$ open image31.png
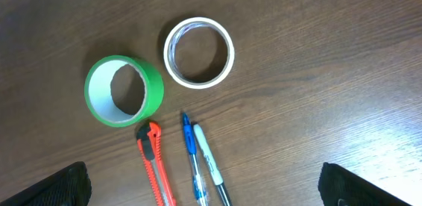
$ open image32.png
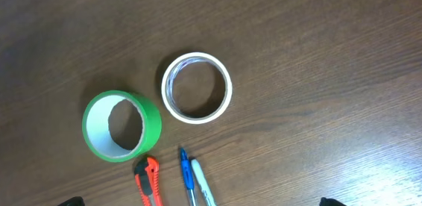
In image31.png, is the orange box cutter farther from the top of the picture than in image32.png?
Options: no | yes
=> no
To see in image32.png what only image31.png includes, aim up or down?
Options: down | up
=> down
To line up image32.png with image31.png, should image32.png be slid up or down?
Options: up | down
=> up
